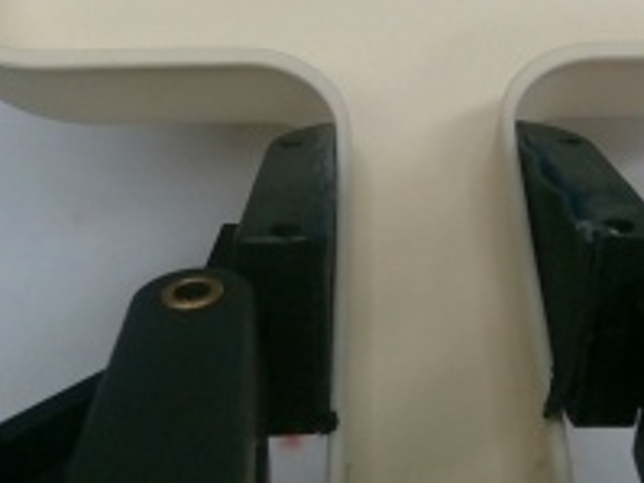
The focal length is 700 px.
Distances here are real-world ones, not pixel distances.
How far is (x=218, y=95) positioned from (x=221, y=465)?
6.5 cm

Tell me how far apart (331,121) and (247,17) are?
0.04 metres

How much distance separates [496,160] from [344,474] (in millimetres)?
49

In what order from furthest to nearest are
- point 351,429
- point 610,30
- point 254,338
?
point 610,30 → point 351,429 → point 254,338

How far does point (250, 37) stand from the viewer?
0.406ft

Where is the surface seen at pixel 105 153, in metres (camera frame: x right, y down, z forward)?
(-0.056, -0.023, 0.190)

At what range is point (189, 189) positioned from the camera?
7.14 inches

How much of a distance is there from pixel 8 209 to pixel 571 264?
0.512 ft

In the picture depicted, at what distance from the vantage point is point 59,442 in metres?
0.07

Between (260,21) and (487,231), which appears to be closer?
(487,231)

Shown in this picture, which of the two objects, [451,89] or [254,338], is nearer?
[254,338]

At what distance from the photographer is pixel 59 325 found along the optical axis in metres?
0.17

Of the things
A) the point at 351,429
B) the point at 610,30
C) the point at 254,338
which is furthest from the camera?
the point at 610,30

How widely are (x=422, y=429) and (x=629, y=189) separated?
0.04 m

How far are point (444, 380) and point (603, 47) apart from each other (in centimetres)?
5.1

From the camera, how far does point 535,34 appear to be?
11.9 centimetres

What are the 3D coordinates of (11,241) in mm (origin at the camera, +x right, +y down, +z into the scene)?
(-78, 0, 185)

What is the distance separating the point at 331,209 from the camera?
8.3cm

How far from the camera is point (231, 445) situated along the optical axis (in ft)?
0.18

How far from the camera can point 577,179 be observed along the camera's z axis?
0.08 m

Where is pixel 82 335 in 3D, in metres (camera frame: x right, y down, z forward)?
(-0.056, 0.022, 0.171)

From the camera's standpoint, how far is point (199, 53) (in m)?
0.10
